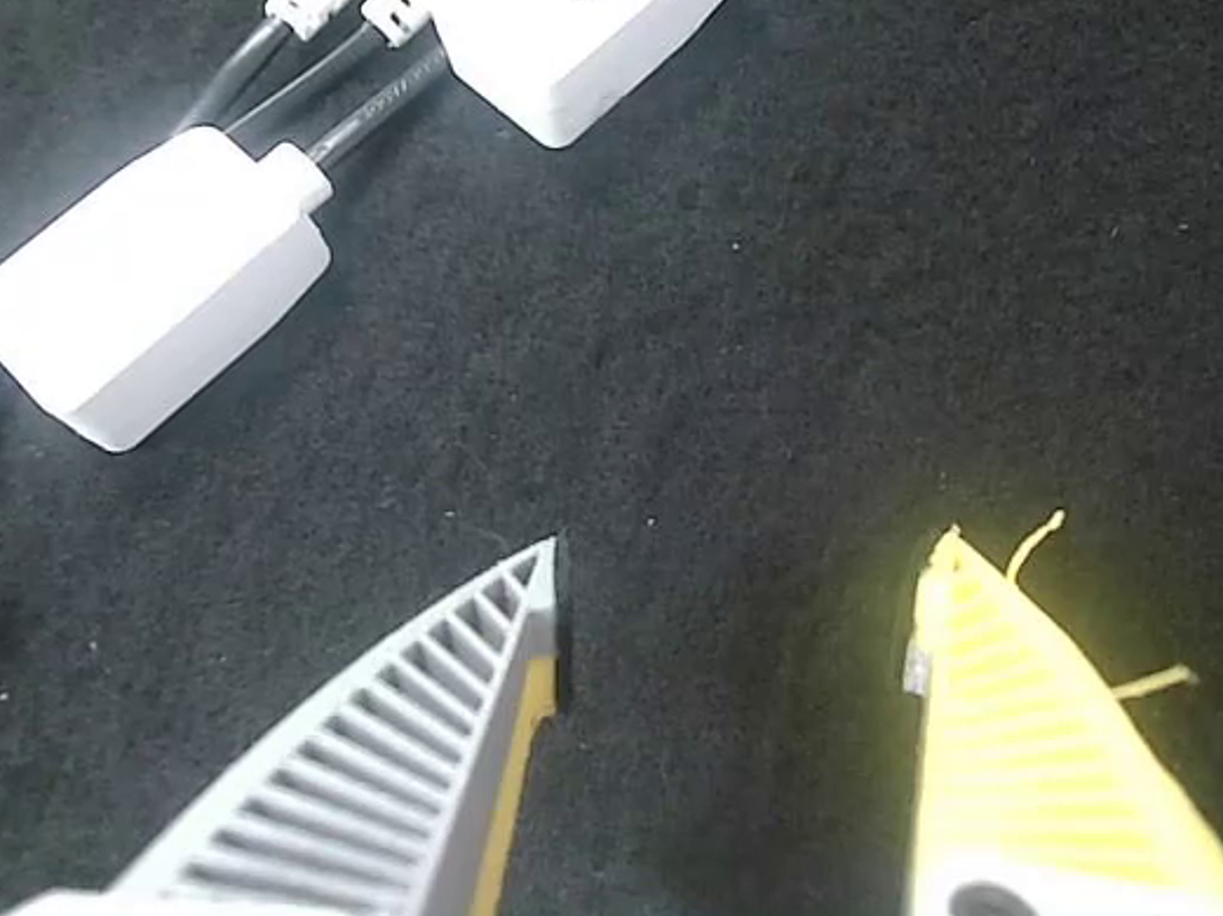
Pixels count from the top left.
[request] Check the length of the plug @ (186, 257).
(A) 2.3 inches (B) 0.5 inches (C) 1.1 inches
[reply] (A)
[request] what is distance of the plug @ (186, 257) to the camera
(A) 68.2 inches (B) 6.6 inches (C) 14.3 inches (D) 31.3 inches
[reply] (B)
